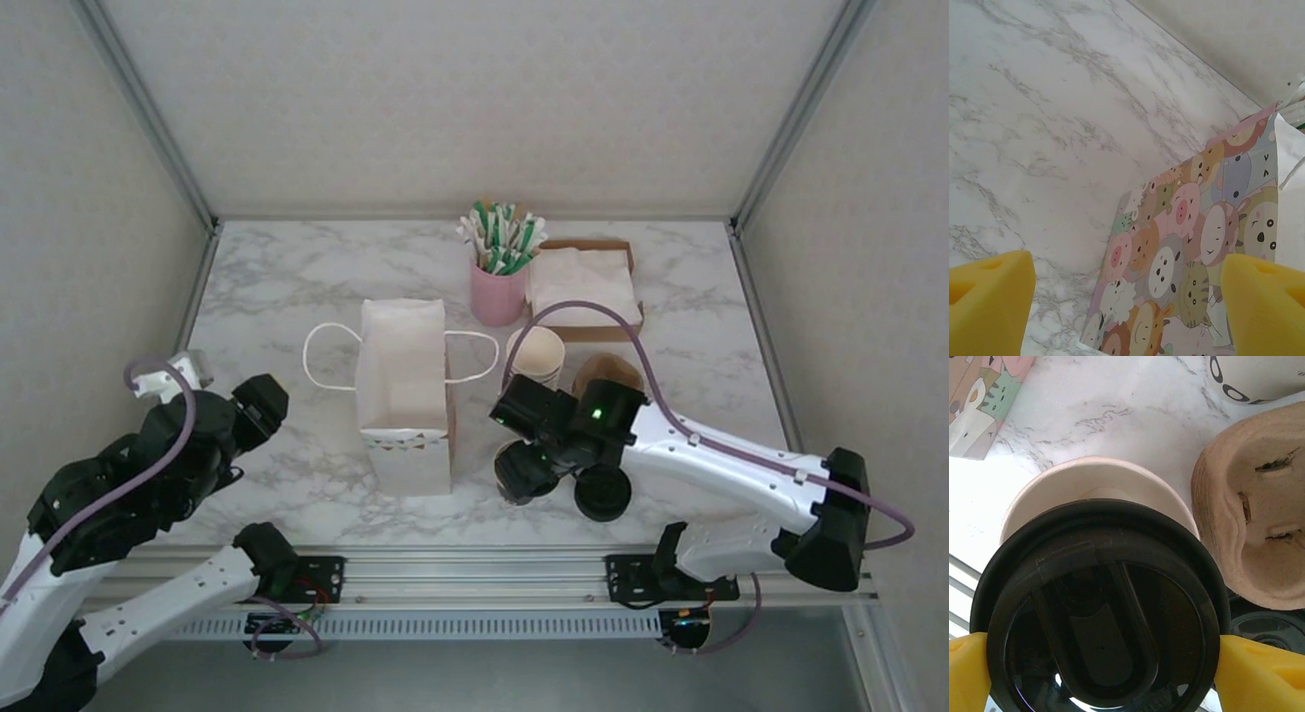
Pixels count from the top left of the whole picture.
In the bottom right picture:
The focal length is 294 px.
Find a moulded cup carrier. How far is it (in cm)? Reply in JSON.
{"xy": [1280, 520], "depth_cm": 18.7}
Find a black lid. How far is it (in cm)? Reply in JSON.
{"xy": [1102, 616], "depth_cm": 8.5}
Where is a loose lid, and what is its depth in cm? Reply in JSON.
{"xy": [1280, 627], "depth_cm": 19.1}
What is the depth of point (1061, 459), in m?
0.226
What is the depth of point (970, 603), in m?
0.253
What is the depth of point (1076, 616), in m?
0.085
